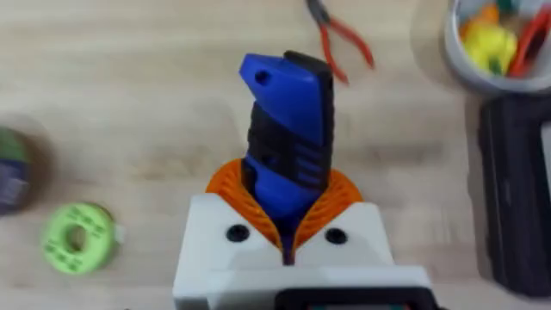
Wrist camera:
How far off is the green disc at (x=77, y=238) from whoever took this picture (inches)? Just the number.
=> 16.7
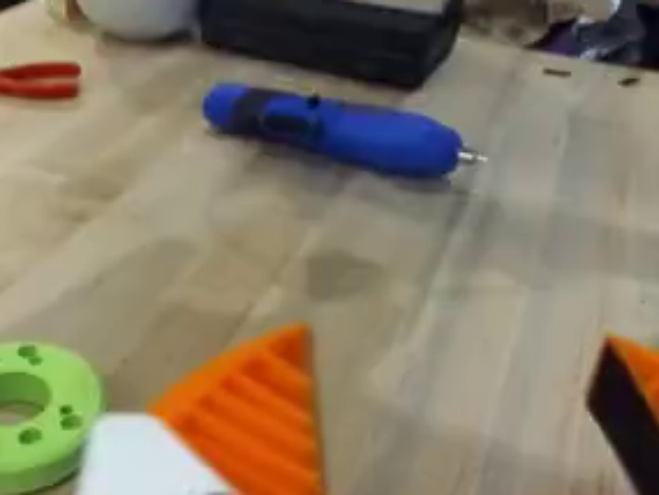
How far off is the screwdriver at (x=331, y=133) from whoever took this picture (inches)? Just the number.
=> 25.0
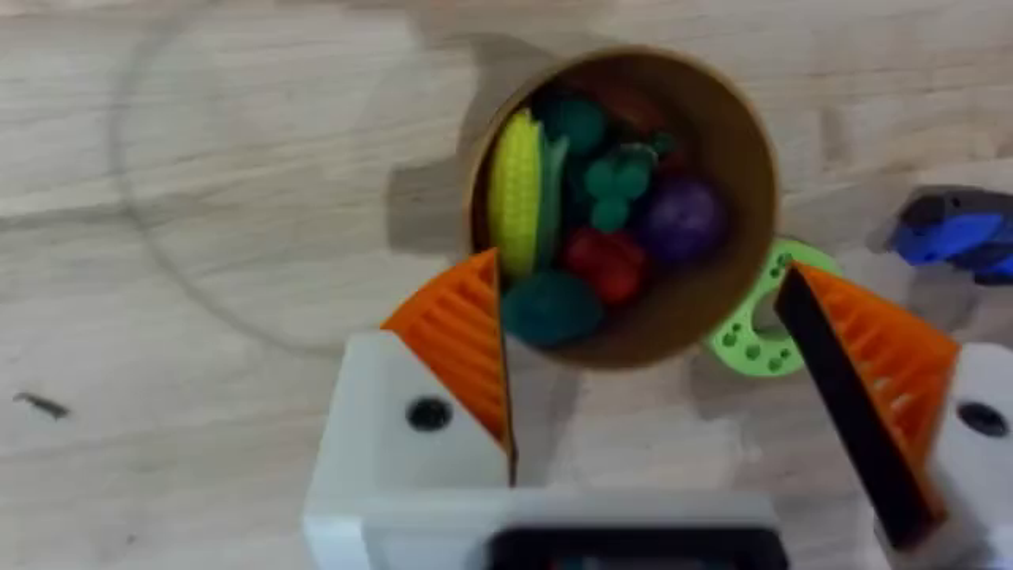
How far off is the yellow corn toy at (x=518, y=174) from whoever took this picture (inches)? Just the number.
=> 9.6
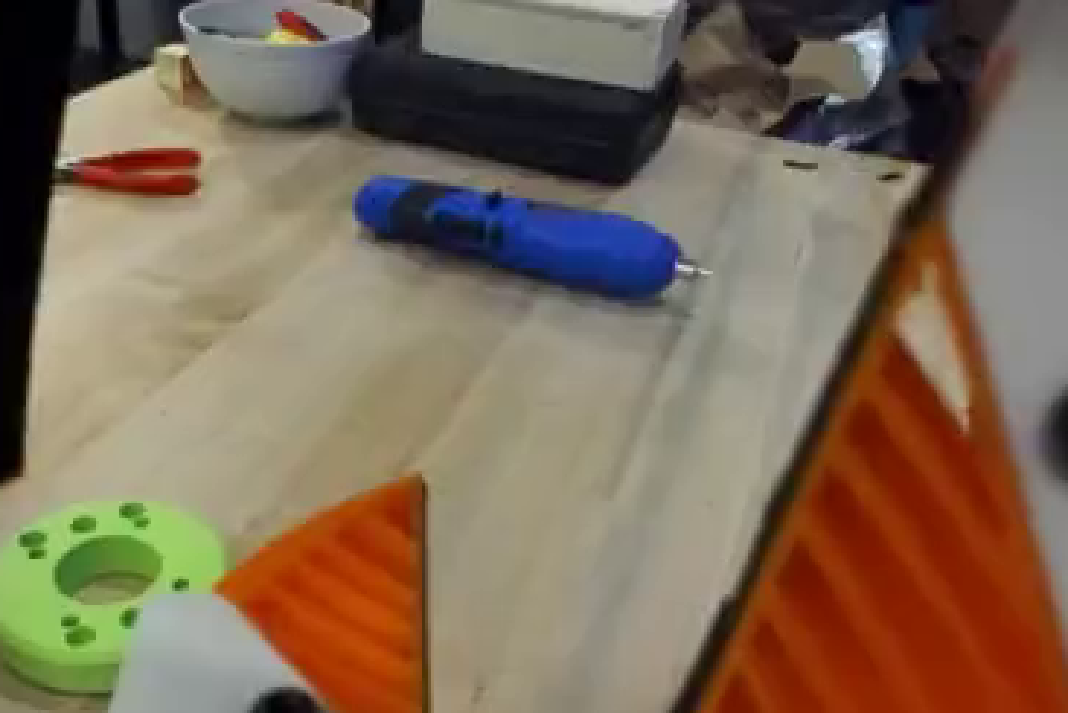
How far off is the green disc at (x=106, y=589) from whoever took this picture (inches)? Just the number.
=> 15.9
